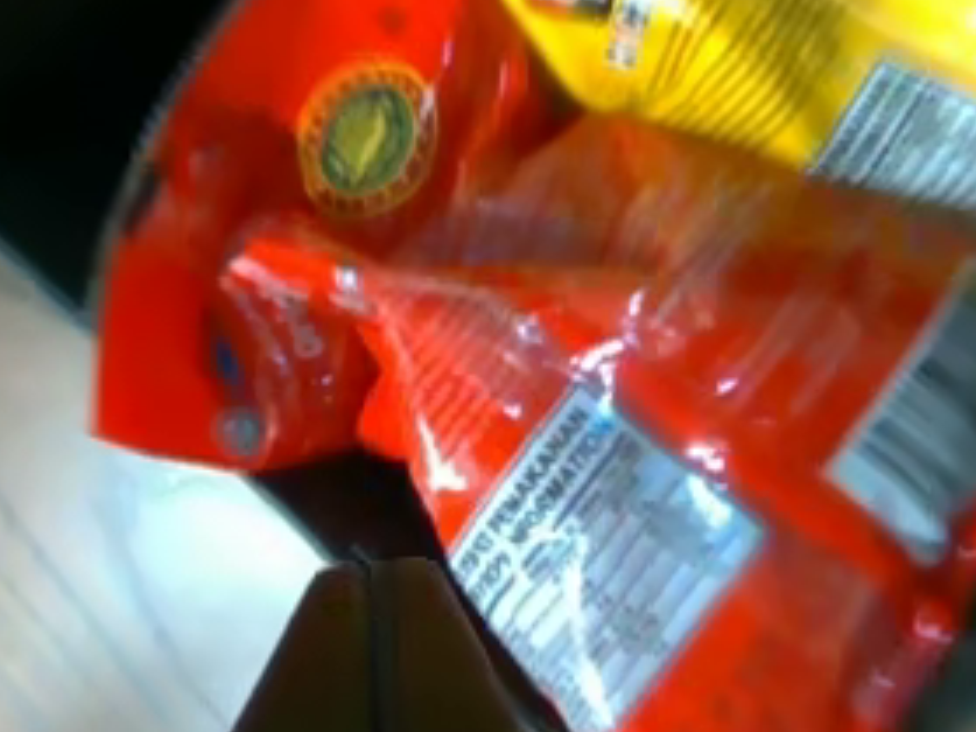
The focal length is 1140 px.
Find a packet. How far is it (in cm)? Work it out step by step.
Location: (739, 401)
Edge pixels: (424, 220), (965, 607)
Size in pixels = √((965 − 424)² + (607 − 220)²) = 665 px
Actual size ≈ 9.3 cm
Distance from the camera = focal length × actual size / size in pixels = 1140 × 9.3 / 665 = 15.9 cm
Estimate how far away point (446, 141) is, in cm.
19.2
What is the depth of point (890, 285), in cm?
15.3
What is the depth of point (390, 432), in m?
0.185
